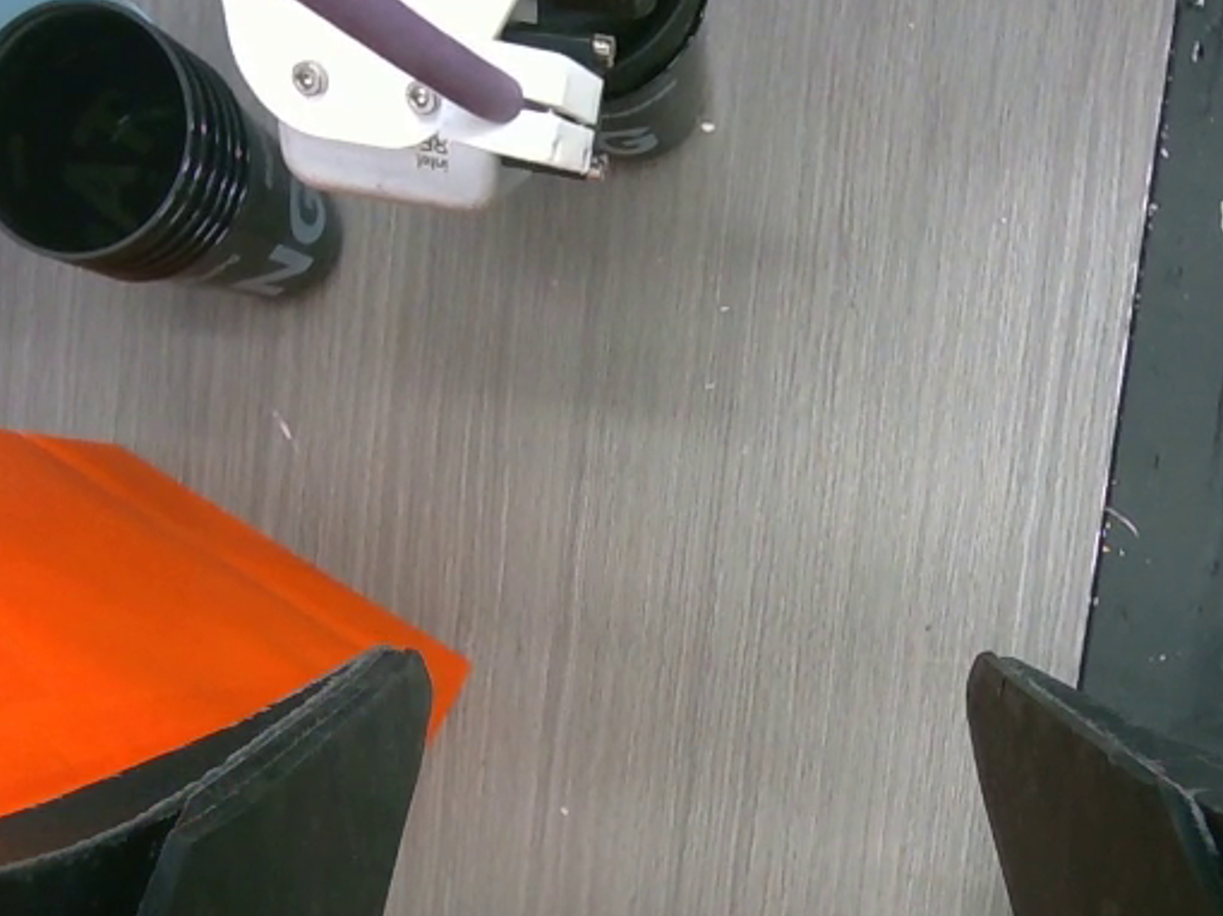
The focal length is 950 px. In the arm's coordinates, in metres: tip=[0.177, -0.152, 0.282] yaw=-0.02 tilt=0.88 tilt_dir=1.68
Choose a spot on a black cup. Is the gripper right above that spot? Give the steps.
Black cup: at (116, 157)
Where the gripper would land: (797, 597)
Gap right in the image ≈ -0.267 m
Gap up in the image ≈ 0.177 m
Image right, in the arm's axes = (cos(yaw), sin(yaw)) = (cos(-0.02), sin(-0.02)) = (1.000, -0.020)
Image up, in the arm's axes = (-sin(yaw), cos(yaw)) = (0.020, 1.000)
Move = gap right * image right + gap up * image up = -0.267 * (1.000, -0.020) + 0.177 * (0.020, 1.000) = (-0.263, 0.182) m
Goal = tip + move = (0.177, -0.152) + (-0.263, 0.182) = (-0.086, 0.030) m
Length of the move = sqrt((-0.263)^2 + 0.182^2) = 0.320 m
Lined up (within 0.02 m)? 0.320 >= 0.02, so no
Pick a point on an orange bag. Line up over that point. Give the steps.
Orange bag: at (125, 619)
Where the gripper would land: (797, 597)
Gap right in the image ≈ -0.191 m
Gap up in the image ≈ -0.001 m
Image right, in the arm's axes = (cos(yaw), sin(yaw)) = (cos(-0.02), sin(-0.02)) = (1.000, -0.020)
Image up, in the arm's axes = (-sin(yaw), cos(yaw)) = (0.020, 1.000)
Move = gap right * image right + gap up * image up = -0.191 * (1.000, -0.020) + (-0.001) * (0.020, 1.000) = (-0.191, 0.003) m
Goal = tip + move = (0.177, -0.152) + (-0.191, 0.003) = (-0.014, -0.149) m
Length of the move = sqrt((-0.191)^2 + 0.003^2) = 0.191 m
Already lined up (within 0.02 m)? 0.191 >= 0.02, so no
